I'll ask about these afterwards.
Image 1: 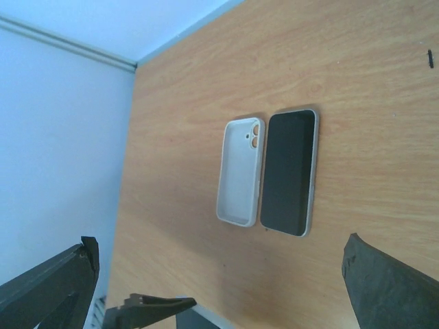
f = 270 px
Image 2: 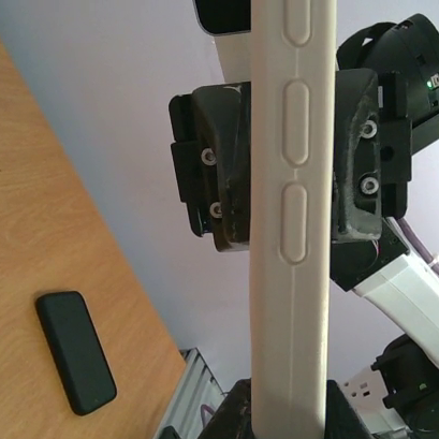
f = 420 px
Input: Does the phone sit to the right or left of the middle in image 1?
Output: Right.
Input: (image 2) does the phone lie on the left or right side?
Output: Left.
